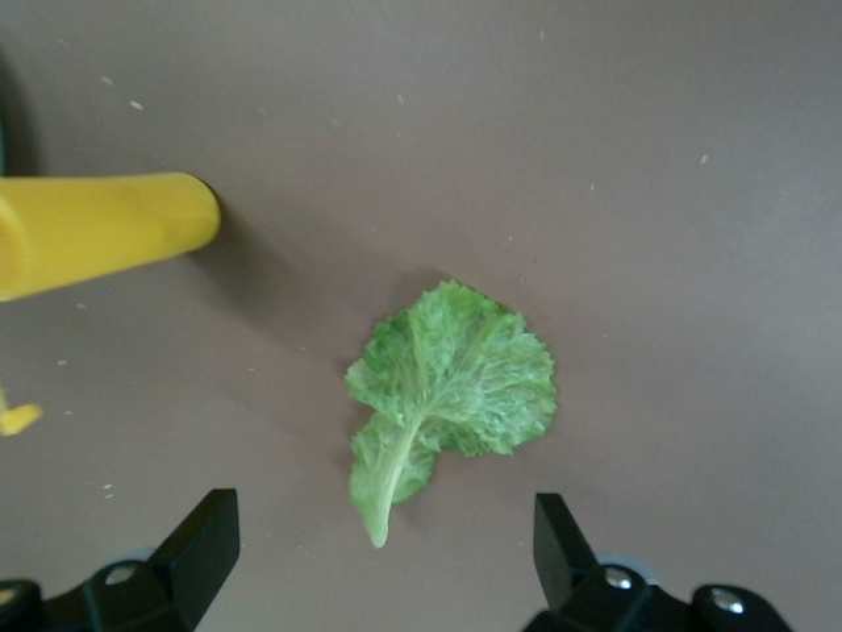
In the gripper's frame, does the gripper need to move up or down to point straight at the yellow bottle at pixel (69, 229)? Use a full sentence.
In the tool frame, the vertical direction toward the yellow bottle at pixel (69, 229) is up.

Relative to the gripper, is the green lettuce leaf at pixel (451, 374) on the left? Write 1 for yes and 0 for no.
0

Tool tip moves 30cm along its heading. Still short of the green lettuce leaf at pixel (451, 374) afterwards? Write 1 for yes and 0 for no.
0

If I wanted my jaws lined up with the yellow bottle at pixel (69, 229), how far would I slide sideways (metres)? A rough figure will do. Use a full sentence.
The left/right displacement of the yellow bottle at pixel (69, 229) relative to the tool tip is 0.14m to the left.

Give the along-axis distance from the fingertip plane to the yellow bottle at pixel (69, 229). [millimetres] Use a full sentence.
In the gripper's forward direction, the gap from the tips to the yellow bottle at pixel (69, 229) measures 63mm.

